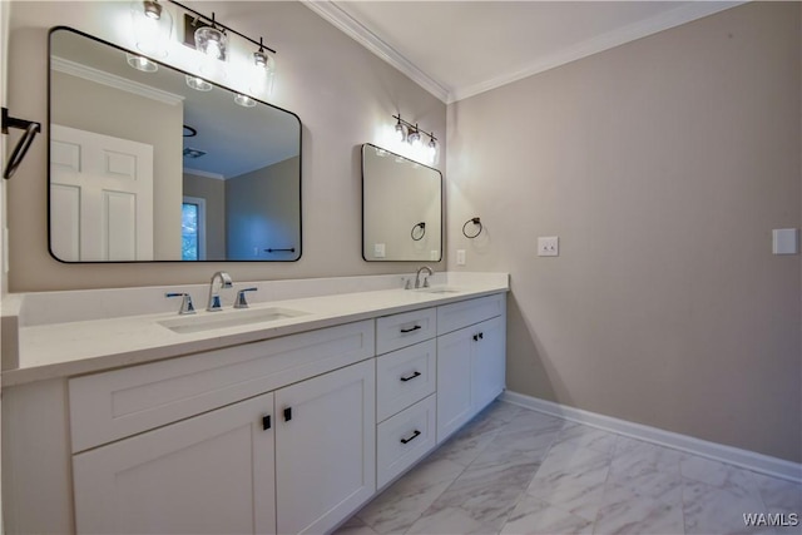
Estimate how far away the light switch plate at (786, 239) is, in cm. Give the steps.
Opposite edges: (771, 241), (798, 241)
Real size ≈ 12.3 cm
Apparent size = 798 − 771 = 27 px
Focal length ≈ 340 px
Depth = focal length × real size ÷ apparent size = 340 × 12.3 ÷ 27 = 154.9 cm
